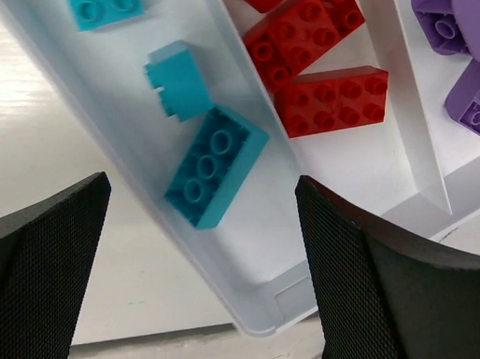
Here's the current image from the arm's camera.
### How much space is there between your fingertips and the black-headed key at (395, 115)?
can't see any black-headed key

